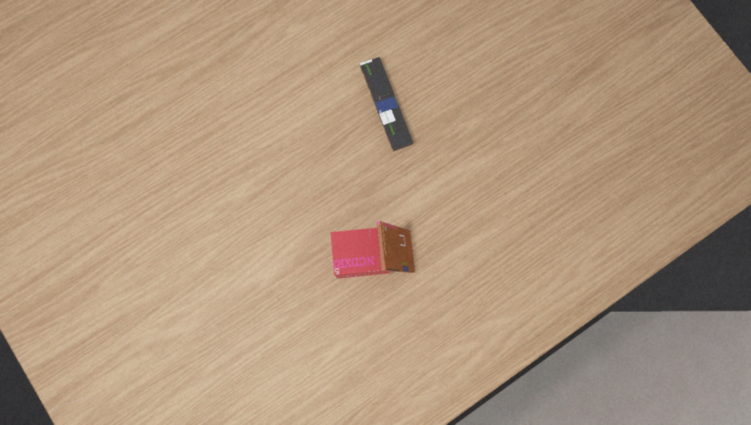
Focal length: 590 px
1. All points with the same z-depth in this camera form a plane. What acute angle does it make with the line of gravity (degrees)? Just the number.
80
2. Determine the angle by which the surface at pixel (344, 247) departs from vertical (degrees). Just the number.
90
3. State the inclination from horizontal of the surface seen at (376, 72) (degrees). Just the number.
0
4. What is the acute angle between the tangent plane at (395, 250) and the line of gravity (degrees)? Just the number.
21
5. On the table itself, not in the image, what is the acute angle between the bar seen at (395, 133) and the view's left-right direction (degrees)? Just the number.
70
